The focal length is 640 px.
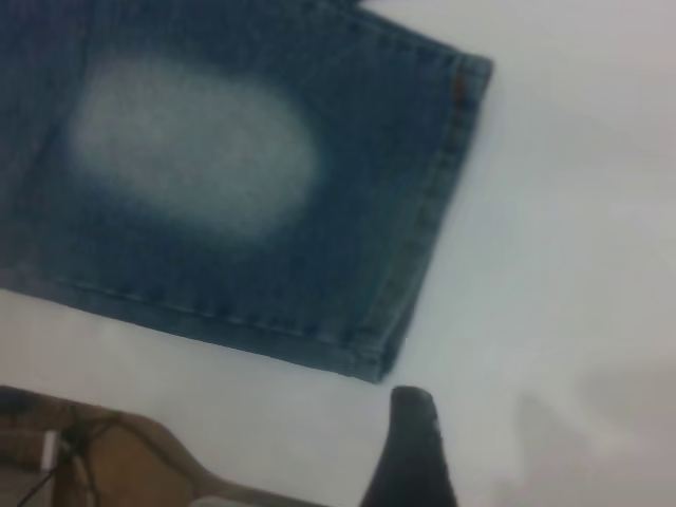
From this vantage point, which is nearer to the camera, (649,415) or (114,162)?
(649,415)

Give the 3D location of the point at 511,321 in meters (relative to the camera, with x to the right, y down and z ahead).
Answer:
(0.093, 0.033, 0.335)

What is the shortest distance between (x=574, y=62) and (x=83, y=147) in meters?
0.30

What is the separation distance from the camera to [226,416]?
0.37m

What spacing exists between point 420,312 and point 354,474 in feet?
0.31

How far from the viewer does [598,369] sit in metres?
0.32

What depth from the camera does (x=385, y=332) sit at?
0.35 meters

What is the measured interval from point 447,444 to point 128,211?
0.24 metres

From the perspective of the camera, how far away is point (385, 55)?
0.38 metres

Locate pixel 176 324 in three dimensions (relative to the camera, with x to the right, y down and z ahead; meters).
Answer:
(-0.093, 0.039, 0.384)

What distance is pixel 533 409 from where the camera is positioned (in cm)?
32.6

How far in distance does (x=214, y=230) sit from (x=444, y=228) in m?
0.14

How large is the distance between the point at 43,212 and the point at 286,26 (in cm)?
19.9

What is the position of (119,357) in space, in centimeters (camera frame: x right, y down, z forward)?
(-12.9, 6.0, 39.3)

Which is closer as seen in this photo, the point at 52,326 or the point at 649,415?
the point at 649,415

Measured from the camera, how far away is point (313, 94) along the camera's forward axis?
1.265 ft

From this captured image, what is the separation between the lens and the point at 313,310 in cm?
36.1

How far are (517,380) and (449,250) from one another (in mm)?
76

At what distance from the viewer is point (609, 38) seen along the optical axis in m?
0.35

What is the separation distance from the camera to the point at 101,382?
1.292 ft
